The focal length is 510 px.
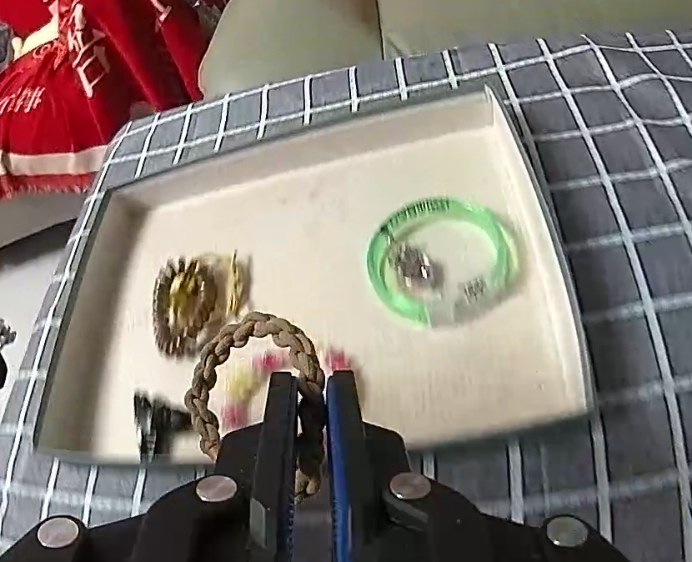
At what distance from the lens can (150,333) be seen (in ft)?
1.02

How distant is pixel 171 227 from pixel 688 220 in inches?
13.57

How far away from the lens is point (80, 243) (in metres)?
0.38

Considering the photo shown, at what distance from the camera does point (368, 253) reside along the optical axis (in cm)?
27.5

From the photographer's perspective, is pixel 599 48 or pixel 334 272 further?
pixel 599 48

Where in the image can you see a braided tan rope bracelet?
(237, 349)

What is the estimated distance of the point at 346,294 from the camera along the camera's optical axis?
0.28 metres

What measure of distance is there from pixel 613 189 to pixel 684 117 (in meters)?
0.09

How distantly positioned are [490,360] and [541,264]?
59 mm

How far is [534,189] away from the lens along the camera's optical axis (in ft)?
0.82

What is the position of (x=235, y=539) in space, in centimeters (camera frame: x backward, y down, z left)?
(-7.2, 4.0, 1.6)

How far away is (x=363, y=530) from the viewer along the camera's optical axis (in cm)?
7.4

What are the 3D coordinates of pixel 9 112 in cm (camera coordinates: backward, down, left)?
(-89.9, -36.5, 72.8)

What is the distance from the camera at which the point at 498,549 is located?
0.07 m

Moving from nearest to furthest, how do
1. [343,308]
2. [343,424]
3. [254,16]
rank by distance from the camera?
[343,424]
[343,308]
[254,16]

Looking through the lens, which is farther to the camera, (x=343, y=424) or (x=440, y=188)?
(x=440, y=188)

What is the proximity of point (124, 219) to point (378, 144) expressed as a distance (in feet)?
0.67

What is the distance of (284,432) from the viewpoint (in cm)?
9.6

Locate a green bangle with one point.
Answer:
(440, 257)
